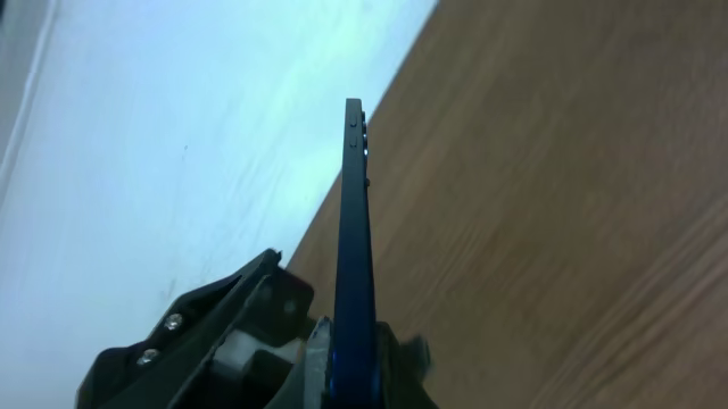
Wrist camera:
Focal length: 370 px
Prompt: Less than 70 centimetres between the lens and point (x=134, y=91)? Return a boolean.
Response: True

